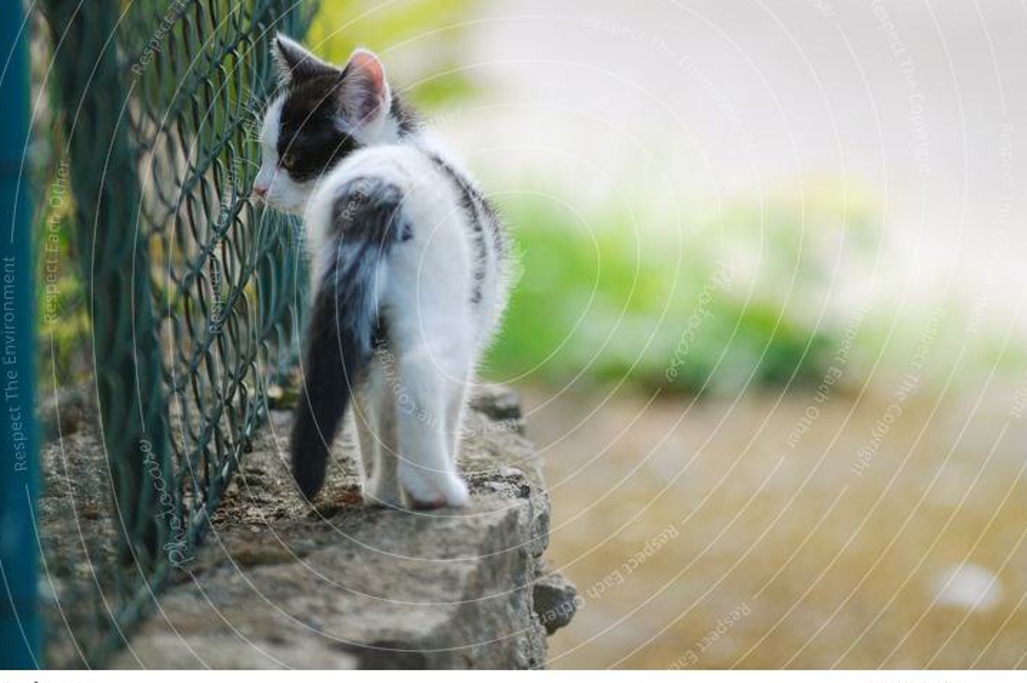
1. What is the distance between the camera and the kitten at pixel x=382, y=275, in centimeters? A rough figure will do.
Somewhere near 79 cm.
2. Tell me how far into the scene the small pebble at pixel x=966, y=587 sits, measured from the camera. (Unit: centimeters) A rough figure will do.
127 cm from the camera.
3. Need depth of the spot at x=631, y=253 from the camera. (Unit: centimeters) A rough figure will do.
Around 138 cm.
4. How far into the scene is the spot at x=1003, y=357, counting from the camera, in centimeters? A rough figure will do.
I'd estimate 138 cm.
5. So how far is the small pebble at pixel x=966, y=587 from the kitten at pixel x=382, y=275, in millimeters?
Roughly 645 mm in a straight line.
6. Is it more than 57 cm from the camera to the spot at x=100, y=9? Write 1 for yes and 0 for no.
1
